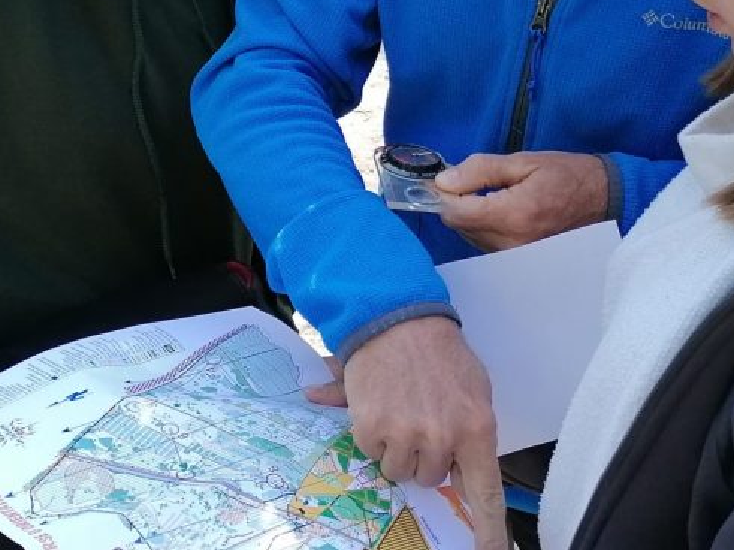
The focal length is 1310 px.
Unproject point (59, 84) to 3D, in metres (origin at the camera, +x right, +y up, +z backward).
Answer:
(-0.42, 0.26, -1.79)

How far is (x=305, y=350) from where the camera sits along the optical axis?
1.60 meters

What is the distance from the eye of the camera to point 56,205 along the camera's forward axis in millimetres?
1859

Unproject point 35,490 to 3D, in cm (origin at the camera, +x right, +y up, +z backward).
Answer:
(-33, -21, -134)

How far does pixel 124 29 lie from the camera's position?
1830 mm

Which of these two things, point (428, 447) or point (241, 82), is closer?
point (428, 447)

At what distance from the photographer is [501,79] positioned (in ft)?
5.37

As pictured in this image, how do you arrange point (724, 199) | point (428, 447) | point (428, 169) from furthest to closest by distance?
point (428, 169) → point (428, 447) → point (724, 199)

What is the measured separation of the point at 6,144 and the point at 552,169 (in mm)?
775

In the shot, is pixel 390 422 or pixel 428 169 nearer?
pixel 390 422

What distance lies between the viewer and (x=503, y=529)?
1366 mm

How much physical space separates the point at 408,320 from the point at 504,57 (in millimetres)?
408

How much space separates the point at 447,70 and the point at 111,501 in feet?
2.28

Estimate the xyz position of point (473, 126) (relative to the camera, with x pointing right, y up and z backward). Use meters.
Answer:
(0.14, 0.19, -1.70)

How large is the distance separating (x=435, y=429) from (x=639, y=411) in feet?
1.13

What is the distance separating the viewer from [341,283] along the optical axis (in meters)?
1.42

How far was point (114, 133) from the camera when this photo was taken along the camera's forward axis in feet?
6.08

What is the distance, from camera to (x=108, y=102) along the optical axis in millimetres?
1837

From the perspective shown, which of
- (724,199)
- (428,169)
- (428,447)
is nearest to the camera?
(724,199)

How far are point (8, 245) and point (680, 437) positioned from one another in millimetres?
1128

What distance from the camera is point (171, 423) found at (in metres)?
1.43

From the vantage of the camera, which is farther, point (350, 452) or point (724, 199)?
point (350, 452)

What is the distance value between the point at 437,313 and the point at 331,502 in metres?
0.23
